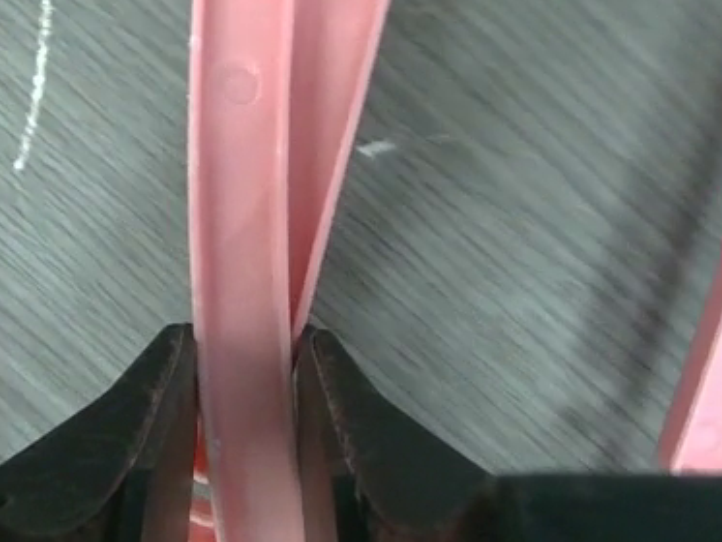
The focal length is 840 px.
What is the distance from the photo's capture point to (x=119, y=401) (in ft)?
0.339

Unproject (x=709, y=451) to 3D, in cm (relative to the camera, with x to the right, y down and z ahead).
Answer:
(6.3, 3.3, 16.2)

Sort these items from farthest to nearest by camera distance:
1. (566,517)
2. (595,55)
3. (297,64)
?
(595,55) > (297,64) > (566,517)

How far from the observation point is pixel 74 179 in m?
0.163

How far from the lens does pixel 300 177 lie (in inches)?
5.71

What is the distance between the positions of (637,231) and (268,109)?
0.078 metres

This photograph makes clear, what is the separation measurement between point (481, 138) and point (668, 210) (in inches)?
1.53

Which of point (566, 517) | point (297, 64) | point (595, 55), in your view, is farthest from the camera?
point (595, 55)

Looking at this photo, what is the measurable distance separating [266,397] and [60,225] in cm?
5.7

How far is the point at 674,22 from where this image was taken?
0.161 metres

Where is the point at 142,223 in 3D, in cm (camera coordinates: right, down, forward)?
(-4.5, -1.0, 16.6)

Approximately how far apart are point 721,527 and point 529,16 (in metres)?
0.139

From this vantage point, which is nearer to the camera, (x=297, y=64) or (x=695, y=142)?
(x=297, y=64)

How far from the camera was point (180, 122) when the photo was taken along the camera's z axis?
16.2cm

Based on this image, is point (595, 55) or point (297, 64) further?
point (595, 55)

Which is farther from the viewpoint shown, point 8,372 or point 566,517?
point 8,372

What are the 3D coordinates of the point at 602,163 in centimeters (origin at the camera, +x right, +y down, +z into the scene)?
(4.6, -2.1, 16.7)

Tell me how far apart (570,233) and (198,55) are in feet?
0.264

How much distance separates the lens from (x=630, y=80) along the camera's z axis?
6.43 inches

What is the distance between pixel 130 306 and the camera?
16.9cm

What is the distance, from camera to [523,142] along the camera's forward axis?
0.542 ft

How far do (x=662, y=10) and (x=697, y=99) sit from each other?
0.018m

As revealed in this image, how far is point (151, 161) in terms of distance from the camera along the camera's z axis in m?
0.163
